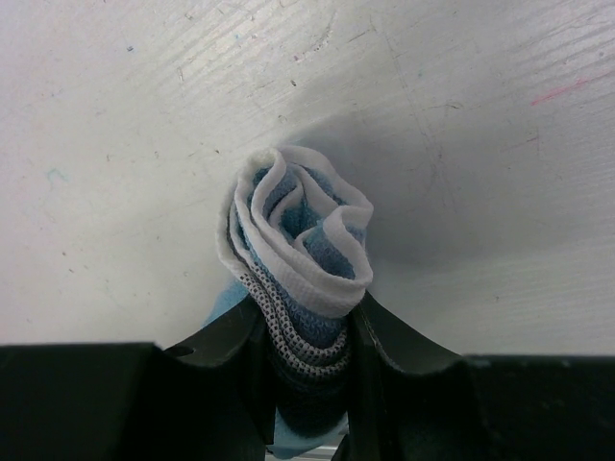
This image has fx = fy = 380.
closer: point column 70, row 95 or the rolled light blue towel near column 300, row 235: the rolled light blue towel near column 300, row 235
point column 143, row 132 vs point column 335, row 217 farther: point column 143, row 132
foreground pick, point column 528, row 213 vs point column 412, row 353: point column 412, row 353
